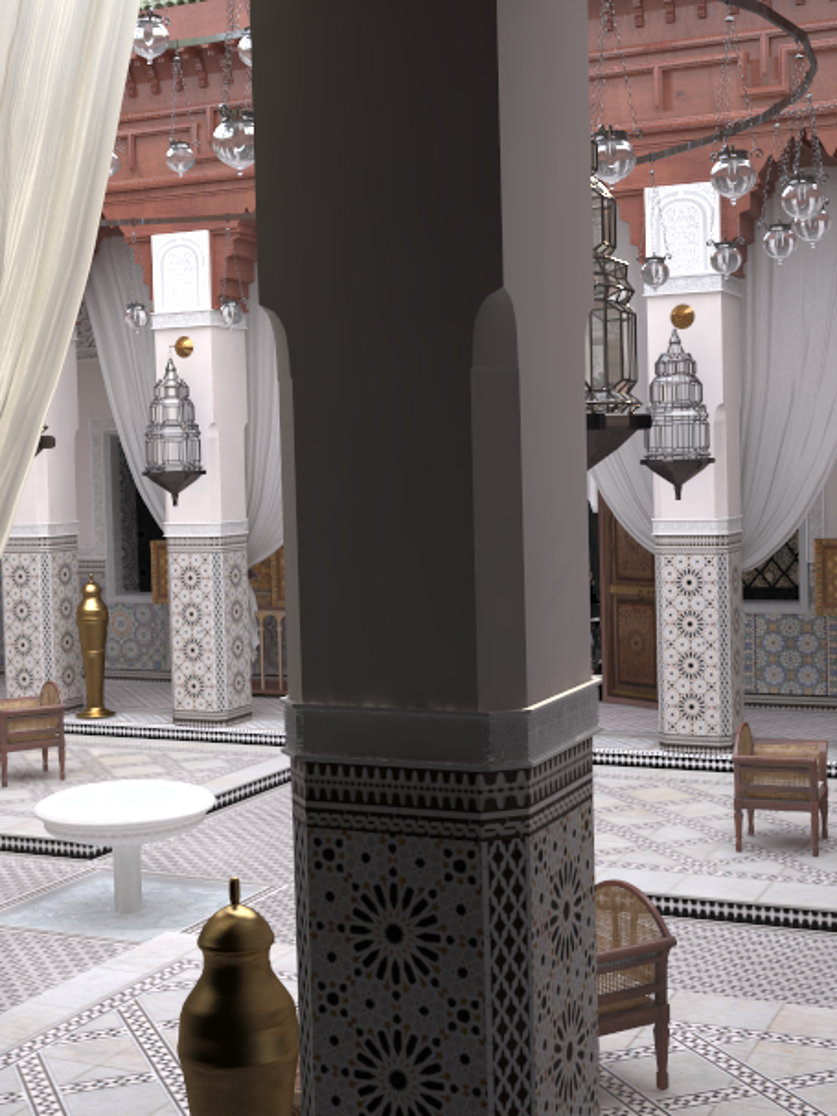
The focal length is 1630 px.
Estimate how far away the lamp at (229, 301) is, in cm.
524.4
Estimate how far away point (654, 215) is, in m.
4.313
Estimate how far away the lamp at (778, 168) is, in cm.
377.4
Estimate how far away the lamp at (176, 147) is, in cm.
446.5
